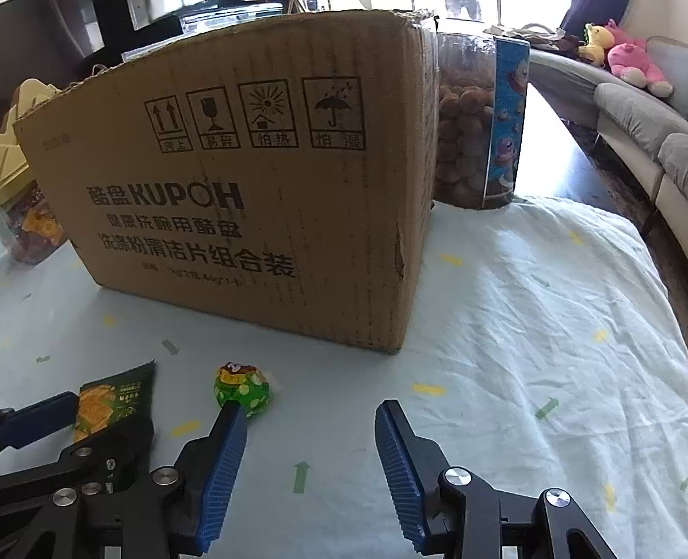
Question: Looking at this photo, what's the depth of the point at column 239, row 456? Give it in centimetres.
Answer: 10.1 cm

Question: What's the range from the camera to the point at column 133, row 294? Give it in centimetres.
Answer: 22.0 cm

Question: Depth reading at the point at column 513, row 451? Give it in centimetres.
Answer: 13.0 cm

